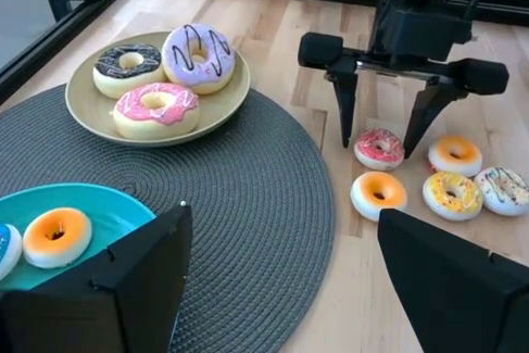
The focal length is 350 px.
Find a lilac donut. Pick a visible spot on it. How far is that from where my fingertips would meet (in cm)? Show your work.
Where the fingertips would meet: at (291, 222), depth ~ 11.0 cm
Lilac donut: at (198, 54), depth ~ 39.8 cm
Ahead = object depth - fingertip depth = 39.8 - 11.0 = 28.8 cm
Right of the fingertips ~ -7.8 cm
Down from the fingertips ~ -13.9 cm
Total distance = sqrt(ahead**2 + right**2 + down**2) = sqrt(28.8**2 + (-7.8)**2 + (-13.9)**2) = 32.9 cm
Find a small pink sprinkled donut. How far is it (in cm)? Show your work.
Location: (379, 150)
Opposite edges: (354, 149), (403, 149)
Apparent size = 403 - 354 = 49 px
Actual size ~ 4.7 cm
Distance = focal length * actual size / apparent size = 350 * 4.7 / 49 = 33.6 cm
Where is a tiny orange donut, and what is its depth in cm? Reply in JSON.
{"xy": [377, 193], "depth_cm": 31.7}
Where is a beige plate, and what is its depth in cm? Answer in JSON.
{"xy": [89, 104], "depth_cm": 37.6}
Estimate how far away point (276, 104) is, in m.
0.402
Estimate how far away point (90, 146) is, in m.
0.353
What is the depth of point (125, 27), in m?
0.511
